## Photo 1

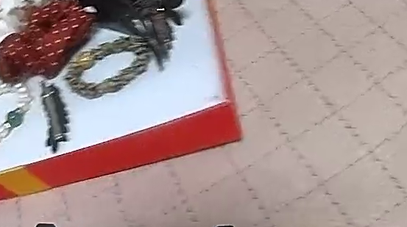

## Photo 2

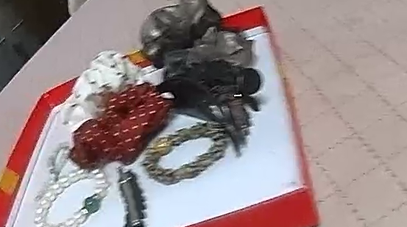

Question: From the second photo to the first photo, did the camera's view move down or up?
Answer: Down

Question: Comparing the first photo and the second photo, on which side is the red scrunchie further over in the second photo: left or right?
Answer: Right

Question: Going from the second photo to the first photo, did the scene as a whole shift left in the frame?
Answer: Yes

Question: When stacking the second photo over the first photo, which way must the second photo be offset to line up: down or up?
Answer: Up

